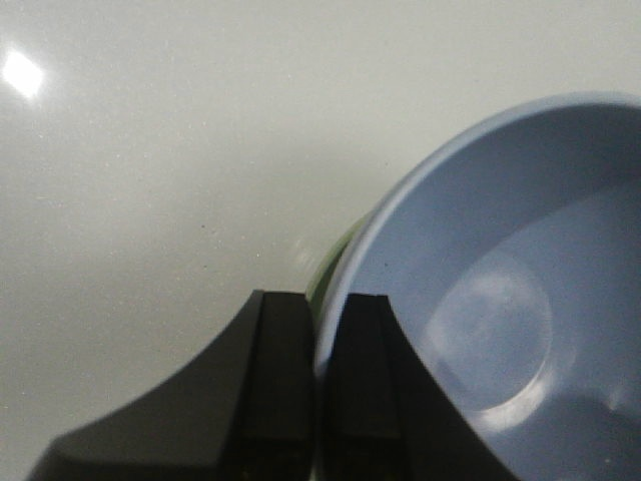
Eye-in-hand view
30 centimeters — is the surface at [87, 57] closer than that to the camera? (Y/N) Y
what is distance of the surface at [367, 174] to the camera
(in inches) 9.1 inches
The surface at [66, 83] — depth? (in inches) 8.6 inches
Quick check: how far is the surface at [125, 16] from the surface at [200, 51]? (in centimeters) 3.7 centimeters
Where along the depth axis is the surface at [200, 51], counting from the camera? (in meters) 0.228 meters
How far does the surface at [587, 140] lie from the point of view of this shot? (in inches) 5.3 inches
